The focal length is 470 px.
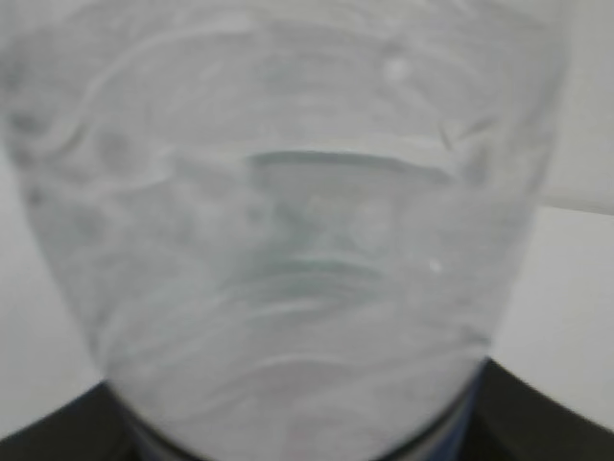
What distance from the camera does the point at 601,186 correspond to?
1.241ft

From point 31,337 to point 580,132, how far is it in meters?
0.403

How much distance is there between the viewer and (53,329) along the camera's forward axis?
288 mm

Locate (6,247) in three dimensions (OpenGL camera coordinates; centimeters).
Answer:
(-23.2, -2.7, -36.3)

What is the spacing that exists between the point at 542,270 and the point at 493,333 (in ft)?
0.249

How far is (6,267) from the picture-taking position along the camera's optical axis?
1.122ft

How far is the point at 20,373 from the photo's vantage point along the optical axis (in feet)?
0.857

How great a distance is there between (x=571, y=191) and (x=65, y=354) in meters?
0.385

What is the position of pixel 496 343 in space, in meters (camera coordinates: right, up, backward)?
(0.106, -0.074, -0.268)

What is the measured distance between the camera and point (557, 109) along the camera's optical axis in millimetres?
353

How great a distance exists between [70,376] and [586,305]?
30.3cm

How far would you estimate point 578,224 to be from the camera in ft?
1.197

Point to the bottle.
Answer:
[289, 241]

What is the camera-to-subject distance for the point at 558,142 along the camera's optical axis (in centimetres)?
36.8

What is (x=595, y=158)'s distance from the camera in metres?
0.367
